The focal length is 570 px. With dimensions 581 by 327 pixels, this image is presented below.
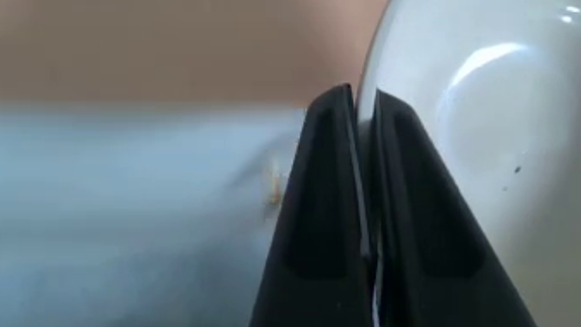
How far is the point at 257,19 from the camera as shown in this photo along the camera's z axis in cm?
22.7

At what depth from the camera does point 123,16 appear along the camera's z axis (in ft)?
0.665

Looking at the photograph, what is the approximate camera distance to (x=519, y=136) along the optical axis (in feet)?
0.557

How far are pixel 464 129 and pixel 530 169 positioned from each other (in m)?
0.026

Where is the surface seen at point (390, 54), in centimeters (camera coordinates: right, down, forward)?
(2.2, -2.4, 12.2)

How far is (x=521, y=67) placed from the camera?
16.7cm

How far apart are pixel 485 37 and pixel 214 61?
0.100 m

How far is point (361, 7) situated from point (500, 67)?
103 millimetres

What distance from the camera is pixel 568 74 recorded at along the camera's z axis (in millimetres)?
169

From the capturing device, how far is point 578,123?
6.76 inches

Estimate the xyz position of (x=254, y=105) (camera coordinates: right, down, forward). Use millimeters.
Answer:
(-13, -22, 216)

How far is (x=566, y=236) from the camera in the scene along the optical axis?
17.0cm

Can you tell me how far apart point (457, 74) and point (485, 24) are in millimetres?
16

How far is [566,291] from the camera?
6.46 inches

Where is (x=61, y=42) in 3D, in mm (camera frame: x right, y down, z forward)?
(-76, -41, 190)

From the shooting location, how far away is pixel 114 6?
0.664 ft
